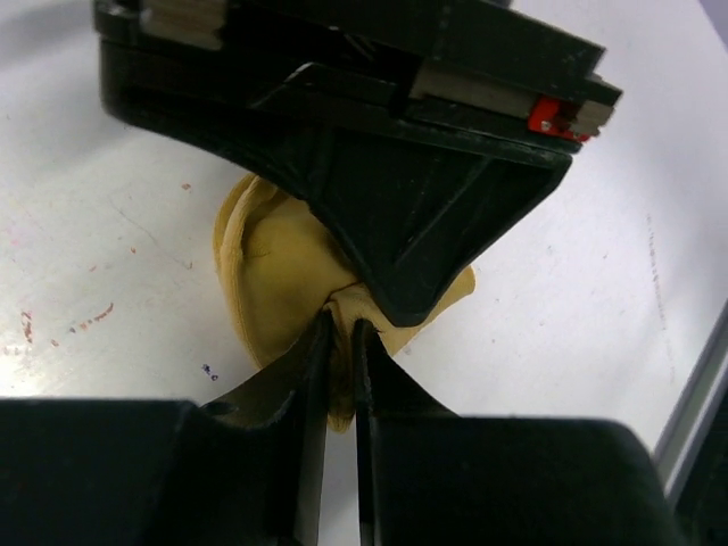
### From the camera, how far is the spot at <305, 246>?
Around 14.6cm

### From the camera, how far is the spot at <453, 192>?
Around 11.6cm

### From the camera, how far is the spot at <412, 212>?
Around 11.8cm

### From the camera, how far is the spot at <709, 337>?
Around 27.4cm

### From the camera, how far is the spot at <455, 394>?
Around 18.4cm

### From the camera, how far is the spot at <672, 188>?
Around 28.8cm

